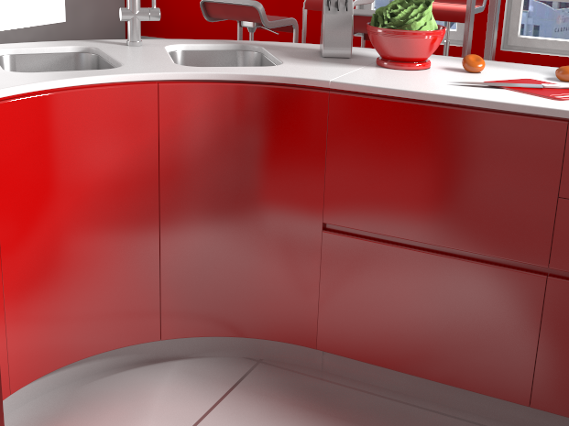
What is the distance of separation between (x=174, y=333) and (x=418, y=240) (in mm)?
772

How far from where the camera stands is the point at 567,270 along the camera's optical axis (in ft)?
6.49

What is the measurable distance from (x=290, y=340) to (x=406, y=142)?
0.71 meters

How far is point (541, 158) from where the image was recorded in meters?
1.92

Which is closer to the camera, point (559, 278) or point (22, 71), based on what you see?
point (559, 278)

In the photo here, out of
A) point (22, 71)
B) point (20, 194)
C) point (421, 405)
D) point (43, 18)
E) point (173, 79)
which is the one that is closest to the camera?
point (20, 194)

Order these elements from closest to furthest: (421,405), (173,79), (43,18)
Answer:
(173,79), (421,405), (43,18)

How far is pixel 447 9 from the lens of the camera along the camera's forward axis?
5486 millimetres

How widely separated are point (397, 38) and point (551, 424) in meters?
1.11

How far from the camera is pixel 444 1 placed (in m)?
5.78

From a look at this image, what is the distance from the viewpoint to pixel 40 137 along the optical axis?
1992mm

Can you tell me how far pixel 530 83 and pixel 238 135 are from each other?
0.79 meters

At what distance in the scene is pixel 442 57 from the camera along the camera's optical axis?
8.30 feet

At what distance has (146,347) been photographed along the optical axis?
7.99 feet

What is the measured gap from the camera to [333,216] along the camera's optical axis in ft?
7.27

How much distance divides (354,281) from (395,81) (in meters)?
0.56

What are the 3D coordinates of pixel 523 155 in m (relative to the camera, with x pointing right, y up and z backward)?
(0.57, 0.14, -1.94)

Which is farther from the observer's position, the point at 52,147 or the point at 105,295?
the point at 105,295

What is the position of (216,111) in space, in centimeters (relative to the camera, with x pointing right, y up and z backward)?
(-18, 28, -219)

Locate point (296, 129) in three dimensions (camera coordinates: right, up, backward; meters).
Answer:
(0.03, 0.22, -2.18)

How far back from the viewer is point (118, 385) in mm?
2337

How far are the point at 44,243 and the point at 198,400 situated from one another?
61cm

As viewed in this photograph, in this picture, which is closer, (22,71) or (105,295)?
(105,295)
